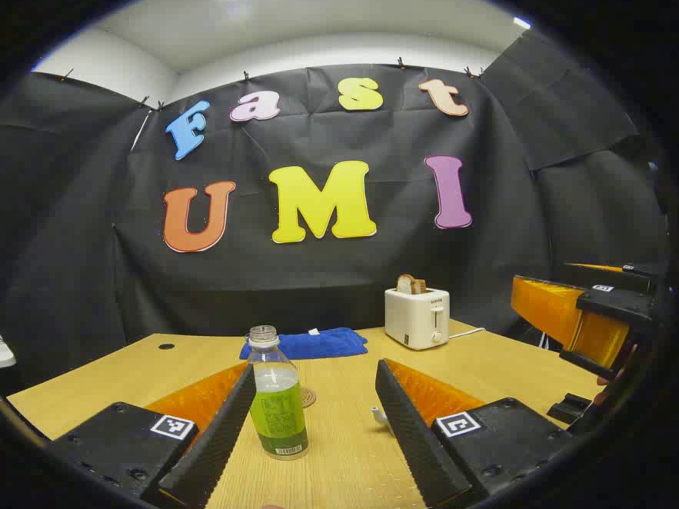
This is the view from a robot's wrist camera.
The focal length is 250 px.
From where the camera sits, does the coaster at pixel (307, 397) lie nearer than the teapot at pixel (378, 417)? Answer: no
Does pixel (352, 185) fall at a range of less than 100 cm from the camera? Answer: yes
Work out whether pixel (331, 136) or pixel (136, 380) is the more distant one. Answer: pixel (331, 136)
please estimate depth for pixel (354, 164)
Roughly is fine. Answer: approx. 78 cm
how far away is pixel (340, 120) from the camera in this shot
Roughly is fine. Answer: approx. 79 cm
